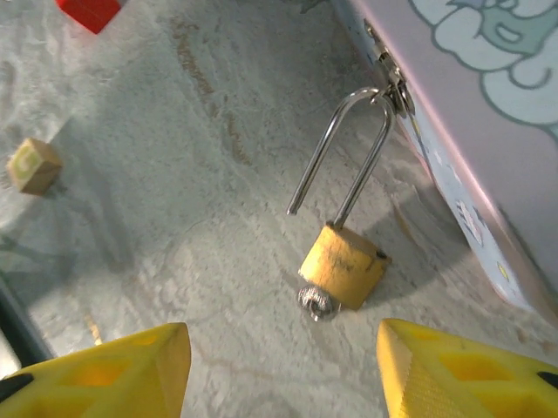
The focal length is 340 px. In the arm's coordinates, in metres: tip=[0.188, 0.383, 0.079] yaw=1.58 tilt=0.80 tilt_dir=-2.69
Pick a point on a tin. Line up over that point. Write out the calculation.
Tin: pixel (489, 131)
Spot straight below the gripper: (340, 323)
Offset right in the image ≈ 0.054 m
Offset up in the image ≈ 0.044 m
Image right, in the arm's axes = (cos(yaw), sin(yaw)) = (cos(1.58), sin(1.58)) = (-0.009, 1.000)
Image up, in the arm's axes = (-sin(yaw), cos(yaw)) = (-1.000, -0.009)
Move = offset right · image right + offset up · image up = 0.054 · (-0.009, 1.000) + 0.044 · (-1.000, -0.009) = (-0.044, 0.054) m
Goal = tip + move = (0.188, 0.383) + (-0.044, 0.054) = (0.144, 0.437) m
Distance to move = √((-0.044)² + 0.054²) = 0.070 m
Lined up to begin with (within 0.02 m)? 0.070 ≥ 0.02, so no
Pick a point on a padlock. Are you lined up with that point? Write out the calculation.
Padlock: pixel (342, 265)
Spot straight below the gripper: (340, 323)
Offset right in the image ≈ 0.007 m
Offset up in the image ≈ 0.024 m
Image right, in the arm's axes = (cos(yaw), sin(yaw)) = (cos(1.58), sin(1.58)) = (-0.009, 1.000)
Image up, in the arm's axes = (-sin(yaw), cos(yaw)) = (-1.000, -0.009)
Move = offset right · image right + offset up · image up = 0.007 · (-0.009, 1.000) + 0.024 · (-1.000, -0.009) = (-0.024, 0.007) m
Goal = tip + move = (0.188, 0.383) + (-0.024, 0.007) = (0.164, 0.390) m
Distance to move = √((-0.024)² + 0.007²) = 0.025 m
Lined up (within 0.02 m)? 0.025 ≥ 0.02, so no
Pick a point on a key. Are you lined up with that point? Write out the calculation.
Key: pixel (316, 303)
Spot straight below the gripper: (340, 323)
Offset right in the image ≈ -0.010 m
Offset up in the image ≈ 0.009 m
Image right, in the arm's axes = (cos(yaw), sin(yaw)) = (cos(1.58), sin(1.58)) = (-0.009, 1.000)
Image up, in the arm's axes = (-sin(yaw), cos(yaw)) = (-1.000, -0.009)
Move = offset right · image right + offset up · image up = -0.010 · (-0.009, 1.000) + 0.009 · (-1.000, -0.009) = (-0.009, -0.010) m
Goal = tip + move = (0.188, 0.383) + (-0.009, -0.010) = (0.179, 0.373) m
Distance to move = √((-0.009)² + (-0.010)²) = 0.013 m
Lined up (within 0.02 m)? 0.013 < 0.02, so yes
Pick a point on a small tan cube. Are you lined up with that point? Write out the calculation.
Small tan cube: pixel (33, 165)
Spot straight below the gripper: (340, 323)
Offset right in the image ≈ -0.202 m
Offset up in the image ≈ 0.103 m
Image right, in the arm's axes = (cos(yaw), sin(yaw)) = (cos(1.58), sin(1.58)) = (-0.009, 1.000)
Image up, in the arm's axes = (-sin(yaw), cos(yaw)) = (-1.000, -0.009)
Move = offset right · image right + offset up · image up = -0.202 · (-0.009, 1.000) + 0.103 · (-1.000, -0.009) = (-0.101, -0.203) m
Goal = tip + move = (0.188, 0.383) + (-0.101, -0.203) = (0.087, 0.180) m
Distance to move = √((-0.101)² + (-0.203)²) = 0.227 m
Lined up (within 0.02 m)? 0.227 ≥ 0.02, so no
